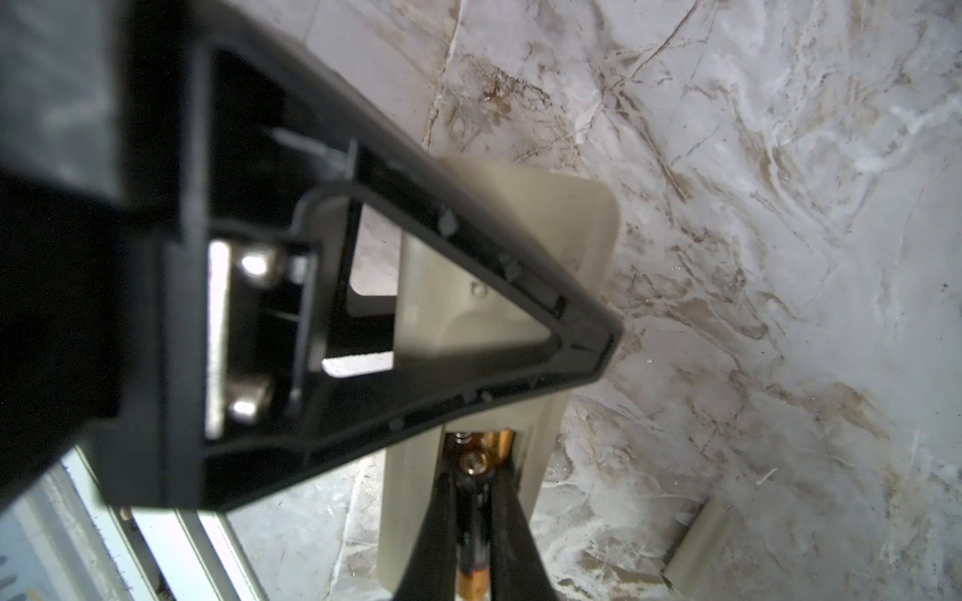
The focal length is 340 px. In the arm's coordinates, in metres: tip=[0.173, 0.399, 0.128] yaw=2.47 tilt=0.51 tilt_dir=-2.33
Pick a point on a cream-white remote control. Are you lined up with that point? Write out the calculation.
Cream-white remote control: at (552, 219)
Going straight down, the gripper lands at: (469, 489)
Offset right in the image: about 0.015 m
Offset up in the image: about 0.064 m
Image right, in the arm's axes = (cos(yaw), sin(yaw)) = (cos(2.47), sin(2.47)) = (-0.783, 0.622)
Image up, in the arm's axes = (-sin(yaw), cos(yaw)) = (-0.622, -0.783)
Move = offset right * image right + offset up * image up = 0.015 * (-0.783, 0.622) + 0.064 * (-0.622, -0.783) = (-0.052, -0.041) m
Goal = tip + move = (0.173, 0.399) + (-0.052, -0.041) = (0.121, 0.358) m
Distance to move = sqrt((-0.052)^2 + (-0.041)^2) = 0.066 m
Lined up (within 0.02 m)? 0.066 >= 0.02, so no
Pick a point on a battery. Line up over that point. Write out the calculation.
Battery: at (472, 574)
Going straight down, the gripper lands at: (469, 489)
Offset right in the image: about 0.000 m
Offset up in the image: about -0.018 m
Image right, in the arm's axes = (cos(yaw), sin(yaw)) = (cos(2.47), sin(2.47)) = (-0.783, 0.622)
Image up, in the arm's axes = (-sin(yaw), cos(yaw)) = (-0.622, -0.783)
Move = offset right * image right + offset up * image up = 0.000 * (-0.783, 0.622) + (-0.018) * (-0.622, -0.783) = (0.011, 0.014) m
Goal = tip + move = (0.173, 0.399) + (0.011, 0.014) = (0.184, 0.413) m
Distance to move = sqrt(0.011^2 + 0.014^2) = 0.018 m
Lined up before the move (within 0.02 m)? 0.018 < 0.02, so yes
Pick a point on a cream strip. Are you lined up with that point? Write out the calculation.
Cream strip: at (697, 542)
Going straight down, the gripper lands at: (469, 489)
Offset right in the image: about 0.150 m
Offset up in the image: about -0.090 m
Image right, in the arm's axes = (cos(yaw), sin(yaw)) = (cos(2.47), sin(2.47)) = (-0.783, 0.622)
Image up, in the arm's axes = (-sin(yaw), cos(yaw)) = (-0.622, -0.783)
Move = offset right * image right + offset up * image up = 0.150 * (-0.783, 0.622) + (-0.090) * (-0.622, -0.783) = (-0.061, 0.164) m
Goal = tip + move = (0.173, 0.399) + (-0.061, 0.164) = (0.112, 0.563) m
Distance to move = sqrt((-0.061)^2 + 0.164^2) = 0.175 m
Lined up (within 0.02 m)? 0.175 >= 0.02, so no
